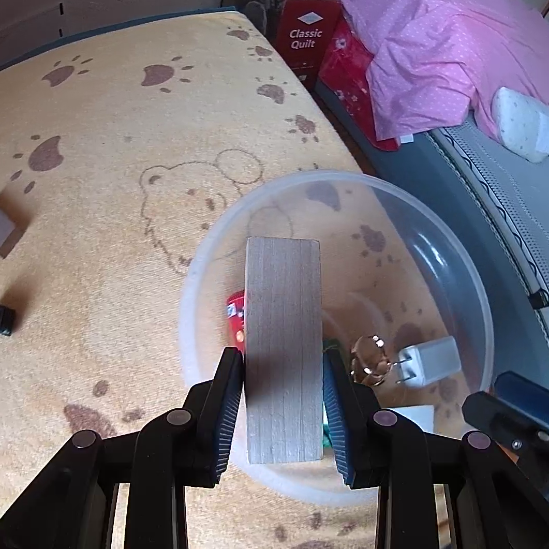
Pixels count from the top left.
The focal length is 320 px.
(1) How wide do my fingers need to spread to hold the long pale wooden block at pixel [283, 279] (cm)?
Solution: Edge to edge, the long pale wooden block at pixel [283, 279] spans 2.9 centimeters.
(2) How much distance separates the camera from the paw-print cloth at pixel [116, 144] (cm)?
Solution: The estimated depth of the paw-print cloth at pixel [116, 144] from the camera is 23.3 centimeters.
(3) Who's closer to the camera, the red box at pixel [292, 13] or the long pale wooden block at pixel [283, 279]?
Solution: Of the red box at pixel [292, 13] and the long pale wooden block at pixel [283, 279], the camera is closer to the long pale wooden block.
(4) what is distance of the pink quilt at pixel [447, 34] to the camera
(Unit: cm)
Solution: From the lens, the pink quilt at pixel [447, 34] is about 68.9 centimeters away.
